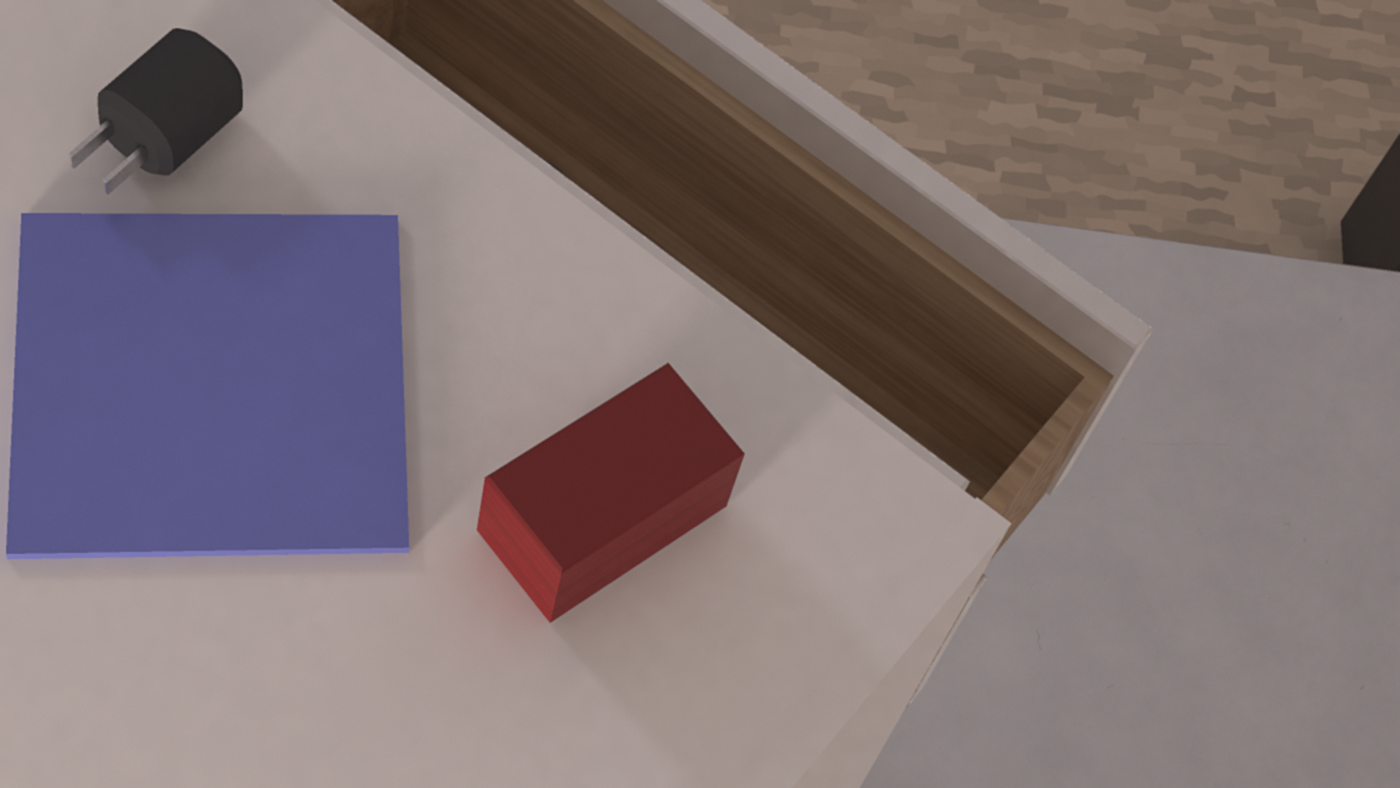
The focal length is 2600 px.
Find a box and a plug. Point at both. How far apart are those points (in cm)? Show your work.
Box: at (608, 491), depth ≈ 67.7 cm
Plug: at (165, 106), depth ≈ 72.1 cm
Difference in the image plane ≈ 16.3 cm
Depth difference = 72.1 − 67.7 = 4.4 cm
Total distance = √(difference in the image plane² + depth difference²) = √(16.3² + 4.4²) = 16.9 cm
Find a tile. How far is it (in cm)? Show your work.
Location: (207, 386)
Opposite edges: (13, 386), (403, 386)
Span in pixels = 403 − 13 = 390 px
True span ≈ 10.4 cm
Distance = focal length × true span ÷ span in pixels = 2600 × 10.4 ÷ 390 = 69.3 cm
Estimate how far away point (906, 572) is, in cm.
71.6
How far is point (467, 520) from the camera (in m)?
0.704
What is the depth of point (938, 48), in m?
2.425
